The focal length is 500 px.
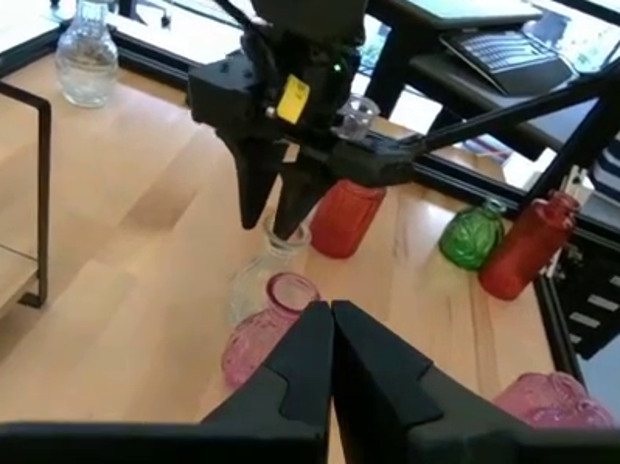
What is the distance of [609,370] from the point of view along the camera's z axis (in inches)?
81.95

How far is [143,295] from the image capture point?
42.7 centimetres

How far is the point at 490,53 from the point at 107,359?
3.237 feet

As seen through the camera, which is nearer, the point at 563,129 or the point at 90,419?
the point at 90,419

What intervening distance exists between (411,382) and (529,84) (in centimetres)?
115.5

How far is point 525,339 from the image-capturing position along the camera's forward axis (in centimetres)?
57.0

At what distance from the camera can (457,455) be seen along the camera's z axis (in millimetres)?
48

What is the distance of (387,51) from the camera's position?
1.019 meters

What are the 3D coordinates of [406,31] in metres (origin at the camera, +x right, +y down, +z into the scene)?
(0.186, -0.390, 0.988)

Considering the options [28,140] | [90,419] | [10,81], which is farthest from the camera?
[10,81]

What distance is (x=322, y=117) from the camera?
0.329 meters

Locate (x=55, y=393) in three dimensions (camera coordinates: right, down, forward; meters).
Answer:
(-0.177, 0.112, 0.336)

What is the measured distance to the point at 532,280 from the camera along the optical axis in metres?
0.601

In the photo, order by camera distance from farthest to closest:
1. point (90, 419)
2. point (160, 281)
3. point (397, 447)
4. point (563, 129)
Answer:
1. point (563, 129)
2. point (160, 281)
3. point (90, 419)
4. point (397, 447)

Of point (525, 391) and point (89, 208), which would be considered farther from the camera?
point (89, 208)

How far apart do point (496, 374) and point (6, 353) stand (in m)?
0.437

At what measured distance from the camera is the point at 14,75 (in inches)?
24.19

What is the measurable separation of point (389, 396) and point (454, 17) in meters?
1.069

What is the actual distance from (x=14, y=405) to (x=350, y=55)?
12.39 inches

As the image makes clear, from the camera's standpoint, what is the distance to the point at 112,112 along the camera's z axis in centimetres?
62.5

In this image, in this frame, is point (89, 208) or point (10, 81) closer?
point (89, 208)

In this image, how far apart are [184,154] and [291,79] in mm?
337

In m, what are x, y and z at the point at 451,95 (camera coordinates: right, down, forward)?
(0.272, -0.264, 0.988)
